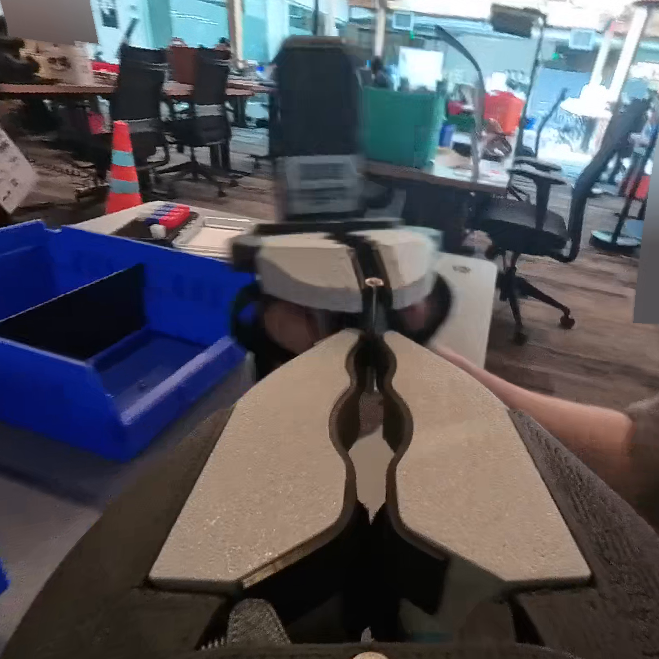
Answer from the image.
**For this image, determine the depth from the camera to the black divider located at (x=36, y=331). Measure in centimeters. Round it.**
Approximately 44 cm.

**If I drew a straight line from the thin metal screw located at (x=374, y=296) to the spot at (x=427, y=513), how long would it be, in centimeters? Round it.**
Around 7 cm.

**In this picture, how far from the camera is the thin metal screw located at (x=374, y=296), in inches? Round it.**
Around 5 in.

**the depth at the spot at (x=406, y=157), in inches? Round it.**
Close to 79 in.

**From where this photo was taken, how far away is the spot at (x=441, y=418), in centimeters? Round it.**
9 cm.

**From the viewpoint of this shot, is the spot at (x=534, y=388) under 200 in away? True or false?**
true

